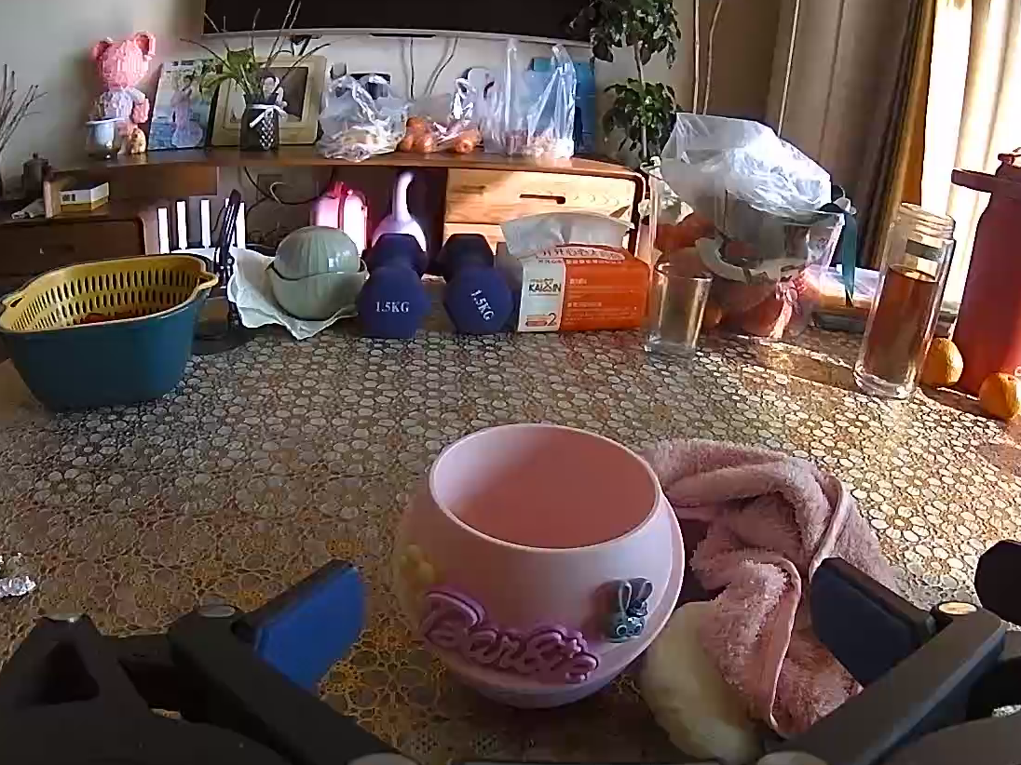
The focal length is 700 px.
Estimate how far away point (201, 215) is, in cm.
171.5
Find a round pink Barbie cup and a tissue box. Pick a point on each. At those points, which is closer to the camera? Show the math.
Round pink Barbie cup: at (545, 571), depth ≈ 20.8 cm
Tissue box: at (582, 288), depth ≈ 63.6 cm
Comparison: 20.8 < 63.6
Closer: round pink Barbie cup
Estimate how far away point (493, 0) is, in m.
1.713
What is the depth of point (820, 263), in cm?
69.3
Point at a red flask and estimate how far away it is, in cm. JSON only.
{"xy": [1011, 264], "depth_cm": 59.4}
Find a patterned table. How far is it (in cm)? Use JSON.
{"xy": [224, 450], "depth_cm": 40.5}
